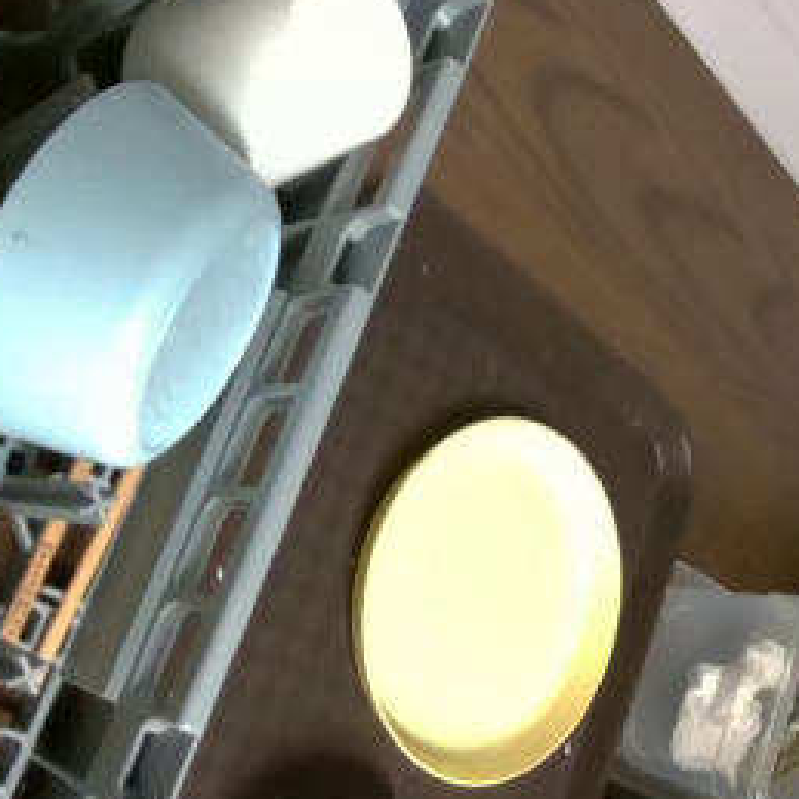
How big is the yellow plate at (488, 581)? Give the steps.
Real span ≈ 18.5 cm
Edge pixels: (485, 421), (485, 785)
Apparent span = 785 - 421 = 364 px
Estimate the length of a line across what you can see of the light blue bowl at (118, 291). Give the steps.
Real span ≈ 10.2 cm
Edge pixels: (40, 445), (200, 125)
Apparent span = √((200 - 40)² + (445 - 125)²) = 358 px
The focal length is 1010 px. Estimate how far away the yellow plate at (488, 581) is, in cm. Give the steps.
Distance from the camera = focal length × real span / apparent span = 1010 × 18.5 / 364 = 51.3 cm
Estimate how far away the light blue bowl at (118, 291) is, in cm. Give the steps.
Distance from the camera = focal length × real span / apparent span = 1010 × 10.2 / 358 = 28.8 cm
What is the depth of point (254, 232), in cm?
29.8
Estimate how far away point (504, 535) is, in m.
0.519
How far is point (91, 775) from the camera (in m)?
0.337
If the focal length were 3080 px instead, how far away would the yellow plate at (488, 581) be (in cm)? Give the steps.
Distance from the camera = focal length × real span / apparent span = 3080 × 18.5 / 364 = 156.5 cm
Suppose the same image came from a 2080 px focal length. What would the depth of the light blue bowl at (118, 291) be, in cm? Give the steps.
Distance from the camera = focal length × real span / apparent span = 2080 × 10.2 / 358 = 59.3 cm
